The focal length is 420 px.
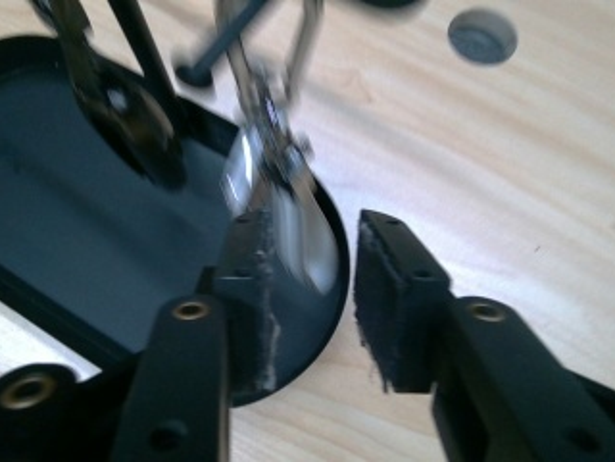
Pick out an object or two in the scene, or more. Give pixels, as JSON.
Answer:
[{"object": "silver keychain", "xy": [273, 164]}]

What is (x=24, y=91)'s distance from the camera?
278 millimetres

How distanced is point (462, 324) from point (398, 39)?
28.5 cm

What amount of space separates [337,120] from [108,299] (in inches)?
7.37

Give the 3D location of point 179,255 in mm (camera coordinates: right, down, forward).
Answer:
(-80, 15, 255)

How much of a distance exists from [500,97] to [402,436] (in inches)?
9.03

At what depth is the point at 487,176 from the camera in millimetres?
280

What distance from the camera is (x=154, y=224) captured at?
0.849 feet

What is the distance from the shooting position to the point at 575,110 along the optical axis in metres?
0.296

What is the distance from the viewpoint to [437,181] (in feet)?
0.911

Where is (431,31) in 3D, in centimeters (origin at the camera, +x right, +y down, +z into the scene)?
(8.9, -14.4, 30.8)

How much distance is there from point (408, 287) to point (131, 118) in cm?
12.1

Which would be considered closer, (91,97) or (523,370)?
(523,370)

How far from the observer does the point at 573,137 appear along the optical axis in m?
0.291

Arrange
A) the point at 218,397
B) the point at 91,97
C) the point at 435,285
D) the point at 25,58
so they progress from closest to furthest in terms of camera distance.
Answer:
the point at 218,397
the point at 435,285
the point at 91,97
the point at 25,58

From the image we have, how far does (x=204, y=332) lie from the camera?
6.5 centimetres

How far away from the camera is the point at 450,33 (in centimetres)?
30.9

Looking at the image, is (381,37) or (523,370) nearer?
(523,370)
